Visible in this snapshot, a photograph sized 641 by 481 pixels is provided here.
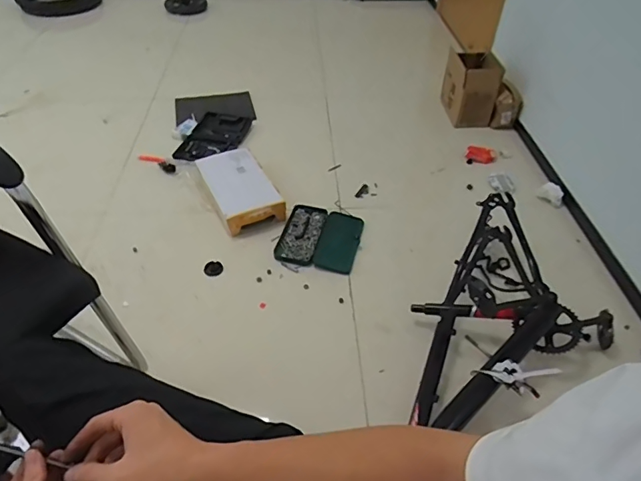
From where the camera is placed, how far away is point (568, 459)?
274 mm

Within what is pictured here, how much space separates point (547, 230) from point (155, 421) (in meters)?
1.445

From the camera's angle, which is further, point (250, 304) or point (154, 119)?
point (154, 119)

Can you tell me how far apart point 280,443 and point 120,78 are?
2228mm

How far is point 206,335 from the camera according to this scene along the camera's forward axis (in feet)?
4.043

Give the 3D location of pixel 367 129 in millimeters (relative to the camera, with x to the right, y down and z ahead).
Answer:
(201, -475, 1960)

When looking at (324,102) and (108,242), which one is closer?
(108,242)

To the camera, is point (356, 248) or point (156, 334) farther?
point (356, 248)

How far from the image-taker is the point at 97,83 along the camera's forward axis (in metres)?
2.173

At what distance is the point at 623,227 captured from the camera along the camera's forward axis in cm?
137.4

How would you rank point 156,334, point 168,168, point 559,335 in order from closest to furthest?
point 559,335
point 156,334
point 168,168

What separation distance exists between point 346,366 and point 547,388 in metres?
0.514

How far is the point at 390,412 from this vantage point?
42.81 inches

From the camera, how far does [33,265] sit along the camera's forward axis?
2.481ft

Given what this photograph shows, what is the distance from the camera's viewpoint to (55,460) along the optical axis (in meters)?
0.439

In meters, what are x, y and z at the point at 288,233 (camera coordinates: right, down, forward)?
(-0.104, -0.022, 1.467)

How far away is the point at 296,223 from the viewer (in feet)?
4.884

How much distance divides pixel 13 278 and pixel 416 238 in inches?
43.96

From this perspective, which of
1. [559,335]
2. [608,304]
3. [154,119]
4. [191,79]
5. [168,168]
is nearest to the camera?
[559,335]

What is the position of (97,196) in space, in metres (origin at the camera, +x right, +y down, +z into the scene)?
(-0.795, -0.156, 1.638)

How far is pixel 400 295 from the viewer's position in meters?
1.275

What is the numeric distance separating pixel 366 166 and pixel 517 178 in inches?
21.53

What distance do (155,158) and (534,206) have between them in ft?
4.487
